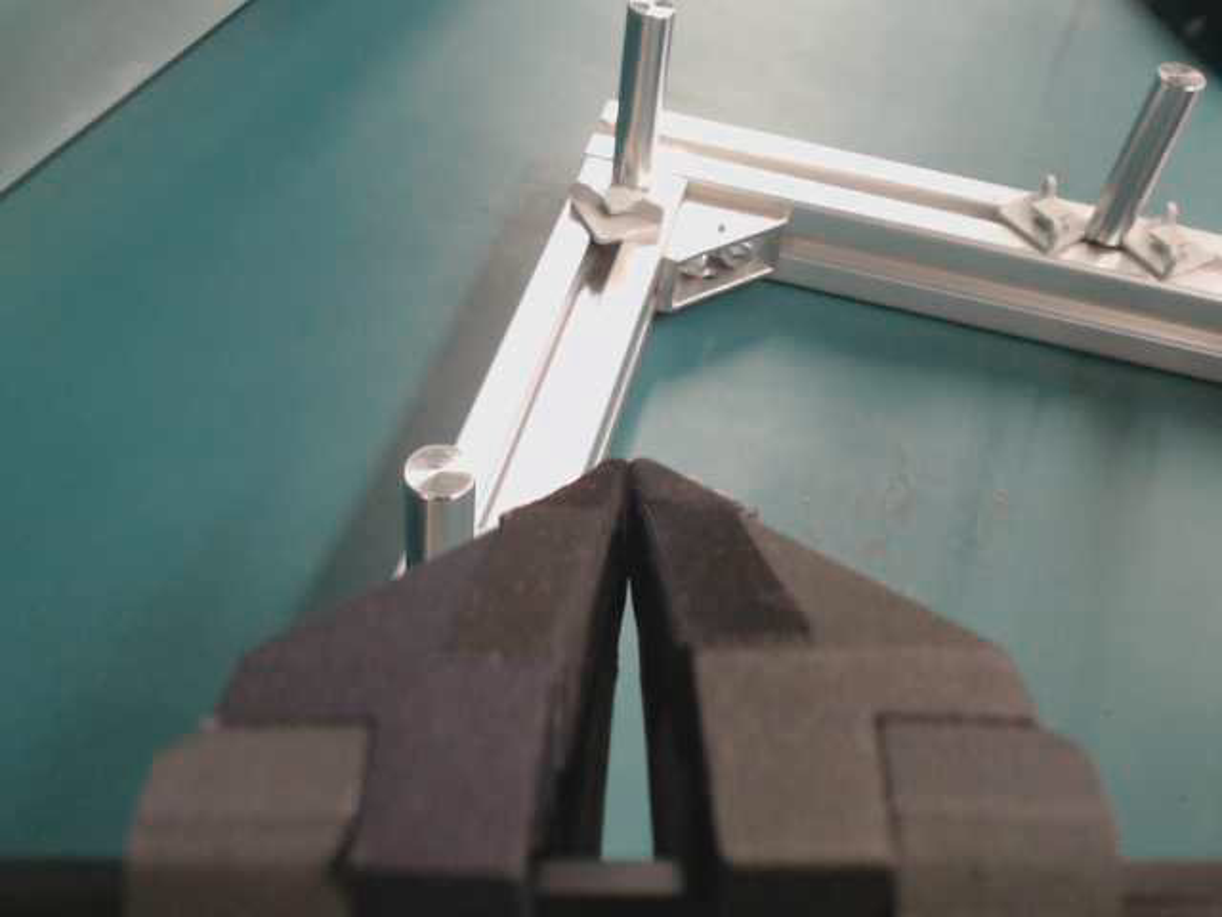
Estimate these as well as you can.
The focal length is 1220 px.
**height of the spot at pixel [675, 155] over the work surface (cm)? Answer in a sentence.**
Its height is 2.7 cm.

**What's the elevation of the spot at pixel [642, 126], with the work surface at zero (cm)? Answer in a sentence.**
It's 4.9 cm up.

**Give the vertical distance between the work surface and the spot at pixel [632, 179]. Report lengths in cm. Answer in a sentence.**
It's 3.5 cm up.

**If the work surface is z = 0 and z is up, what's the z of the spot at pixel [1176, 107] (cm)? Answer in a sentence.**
Its height is 7.5 cm.

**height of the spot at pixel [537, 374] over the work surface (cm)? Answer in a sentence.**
It's 2.6 cm up.

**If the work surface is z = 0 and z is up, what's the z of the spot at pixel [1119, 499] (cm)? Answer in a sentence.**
Its height is 0.0 cm.

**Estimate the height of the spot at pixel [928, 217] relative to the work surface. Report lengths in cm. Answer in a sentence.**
Its height is 2.7 cm.

